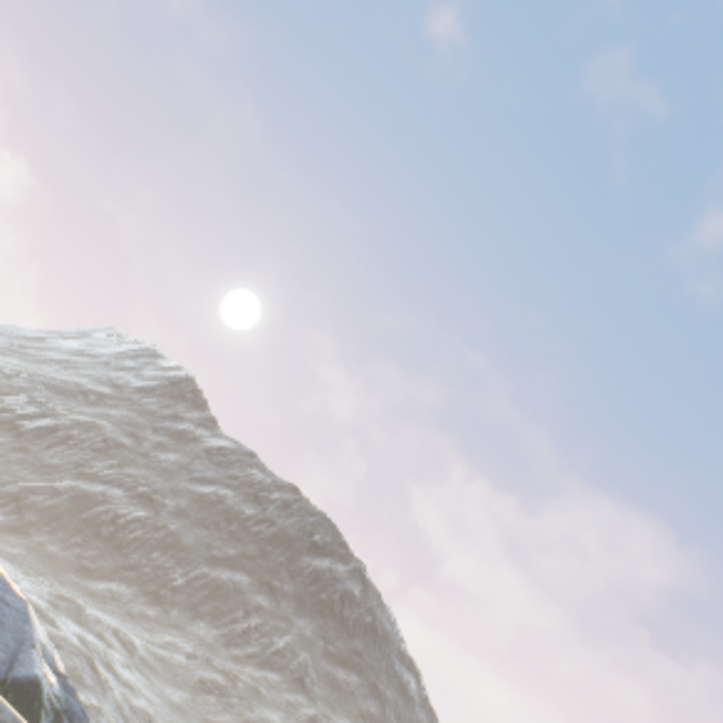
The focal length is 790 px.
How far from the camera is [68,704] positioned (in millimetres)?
22923

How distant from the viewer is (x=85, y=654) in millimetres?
45781

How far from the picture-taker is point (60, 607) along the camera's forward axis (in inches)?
2200

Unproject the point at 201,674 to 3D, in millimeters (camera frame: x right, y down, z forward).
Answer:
(-14925, 29067, 69633)

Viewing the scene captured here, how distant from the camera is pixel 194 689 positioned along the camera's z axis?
66188 millimetres

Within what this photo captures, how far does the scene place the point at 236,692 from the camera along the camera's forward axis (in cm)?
7107

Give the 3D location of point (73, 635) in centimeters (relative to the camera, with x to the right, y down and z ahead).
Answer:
(-1893, 1801, 4905)

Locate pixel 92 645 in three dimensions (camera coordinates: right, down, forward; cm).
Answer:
(-1911, 2021, 5316)

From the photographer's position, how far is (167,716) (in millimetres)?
56354

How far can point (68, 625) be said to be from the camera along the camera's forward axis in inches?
2070

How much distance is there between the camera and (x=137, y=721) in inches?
1886

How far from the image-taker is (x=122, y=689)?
2028 inches
